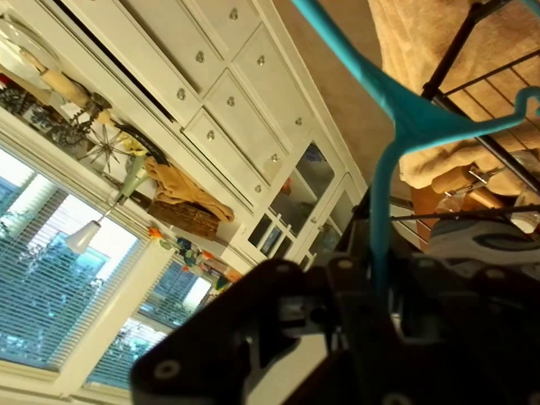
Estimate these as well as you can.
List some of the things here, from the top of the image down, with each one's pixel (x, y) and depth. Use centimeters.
- white drawer cabinet: [229, 24]; 170.9 cm
- white drawer cabinet: [171, 26]; 151.8 cm
- white drawer cabinet: [259, 64]; 189.7 cm
- wooden rolling pin: [58, 81]; 144.3 cm
- white drawer cabinet: [226, 101]; 180.9 cm
- white drawer cabinet: [210, 139]; 179.5 cm
- wooden rolling pin: [459, 177]; 79.4 cm
- brown cloth: [173, 187]; 183.3 cm
- wicker basket: [192, 219]; 194.4 cm
- window blind: [177, 293]; 261.1 cm

